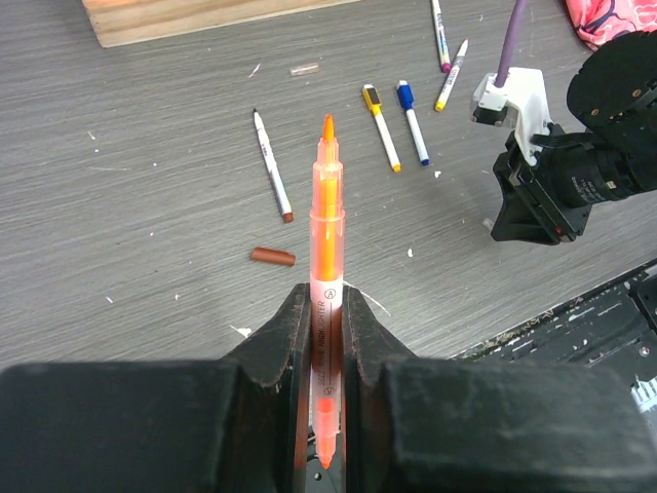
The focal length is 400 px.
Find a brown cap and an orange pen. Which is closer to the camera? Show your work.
Brown cap: at (268, 256), depth ~ 38.7 cm
Orange pen: at (326, 215), depth ~ 10.9 cm
Depths: 10.9 < 38.7
Closer to the camera: orange pen
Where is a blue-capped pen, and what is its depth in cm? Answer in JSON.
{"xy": [404, 92], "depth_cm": 47.8}
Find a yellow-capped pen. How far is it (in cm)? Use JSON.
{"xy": [373, 102], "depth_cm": 46.6}
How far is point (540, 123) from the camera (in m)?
0.33
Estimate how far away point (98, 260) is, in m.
0.36
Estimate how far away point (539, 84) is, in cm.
31.9
